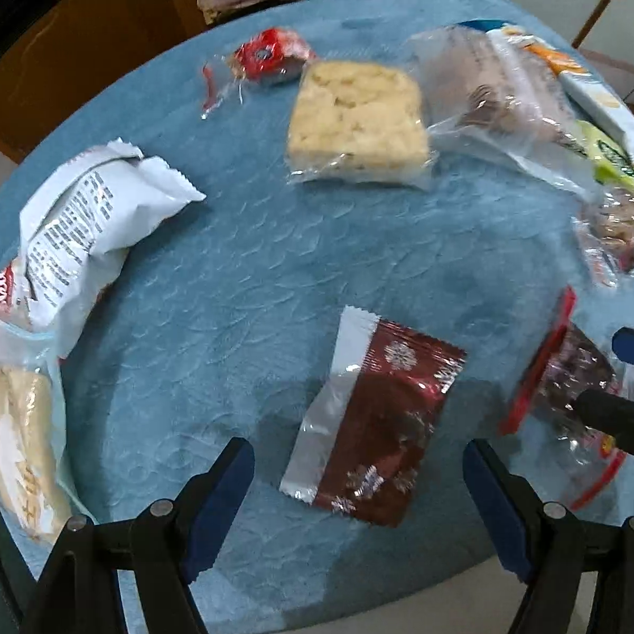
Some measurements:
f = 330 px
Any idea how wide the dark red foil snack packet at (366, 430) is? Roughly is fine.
0.05 m
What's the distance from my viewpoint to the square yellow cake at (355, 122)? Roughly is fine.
0.11 m
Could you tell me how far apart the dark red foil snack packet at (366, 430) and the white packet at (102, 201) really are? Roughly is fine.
0.15 m
